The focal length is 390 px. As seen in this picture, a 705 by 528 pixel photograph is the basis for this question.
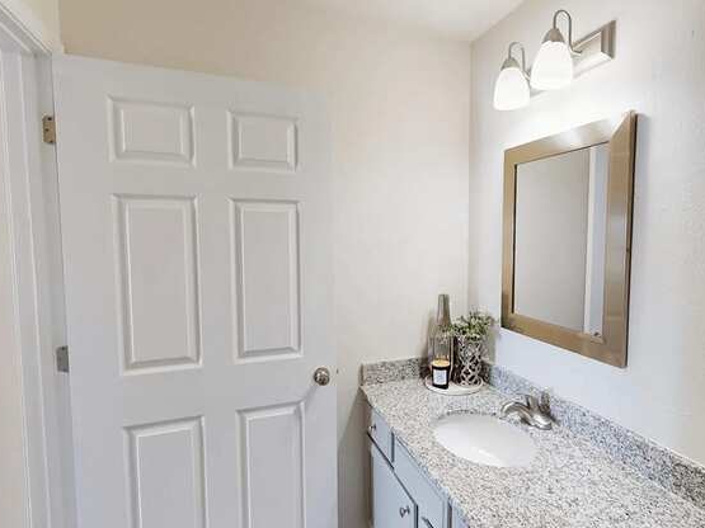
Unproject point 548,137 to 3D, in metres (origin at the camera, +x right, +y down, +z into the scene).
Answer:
(0.65, -0.42, 1.26)

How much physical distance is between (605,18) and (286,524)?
6.32 ft

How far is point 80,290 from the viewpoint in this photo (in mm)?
1184

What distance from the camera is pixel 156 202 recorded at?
4.03 ft

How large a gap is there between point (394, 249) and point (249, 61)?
0.89 meters

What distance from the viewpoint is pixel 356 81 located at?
1.56m

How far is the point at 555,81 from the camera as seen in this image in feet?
3.62

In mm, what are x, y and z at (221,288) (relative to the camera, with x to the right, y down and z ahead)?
(-421, 80, 1296)

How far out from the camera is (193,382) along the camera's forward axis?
50.7 inches

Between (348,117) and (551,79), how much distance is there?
745 millimetres

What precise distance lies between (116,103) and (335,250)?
2.76 ft

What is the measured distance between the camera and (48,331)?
1.19 meters

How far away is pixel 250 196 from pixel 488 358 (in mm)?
1142

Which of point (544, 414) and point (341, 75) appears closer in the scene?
point (544, 414)

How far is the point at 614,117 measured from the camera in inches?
40.5

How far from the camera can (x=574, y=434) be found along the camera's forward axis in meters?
1.18

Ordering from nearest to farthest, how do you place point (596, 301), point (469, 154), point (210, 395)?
point (596, 301)
point (210, 395)
point (469, 154)

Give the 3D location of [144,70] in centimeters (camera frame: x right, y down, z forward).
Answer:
(-61, -57, 120)

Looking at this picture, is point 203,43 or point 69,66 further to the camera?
point 203,43

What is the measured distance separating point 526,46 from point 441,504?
1504 millimetres

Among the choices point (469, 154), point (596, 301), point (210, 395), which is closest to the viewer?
point (596, 301)

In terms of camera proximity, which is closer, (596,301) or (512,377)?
(596,301)

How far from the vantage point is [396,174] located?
5.34 feet
